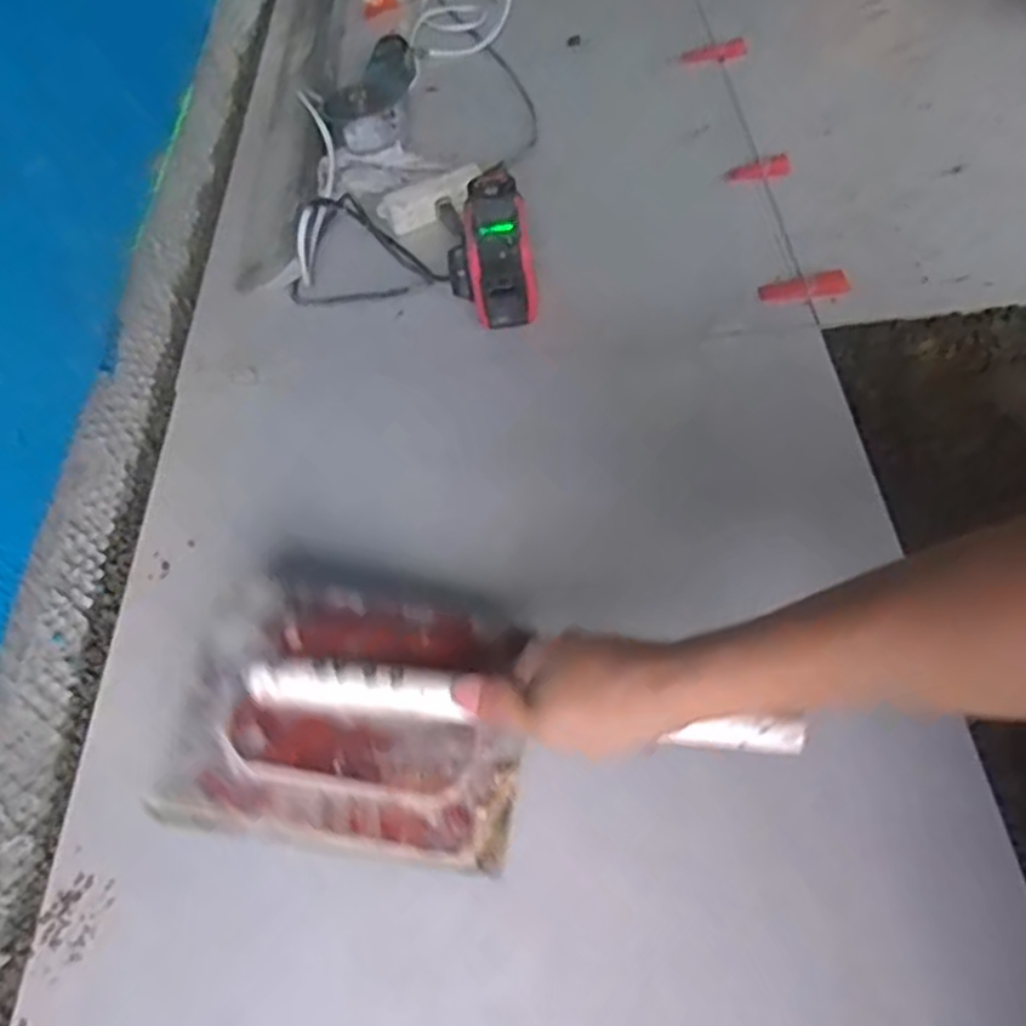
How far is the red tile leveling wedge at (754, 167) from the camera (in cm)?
97.0
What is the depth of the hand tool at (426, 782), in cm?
51.9
